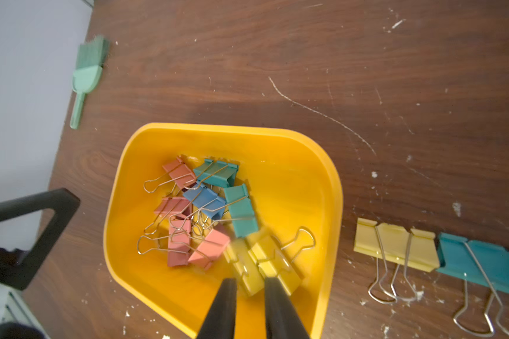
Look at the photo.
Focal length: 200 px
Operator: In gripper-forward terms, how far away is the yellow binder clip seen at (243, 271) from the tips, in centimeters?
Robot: 8 centimeters
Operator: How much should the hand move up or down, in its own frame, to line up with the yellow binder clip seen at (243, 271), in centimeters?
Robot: down 8 centimeters
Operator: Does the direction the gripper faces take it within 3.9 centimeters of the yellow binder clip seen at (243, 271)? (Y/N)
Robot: N
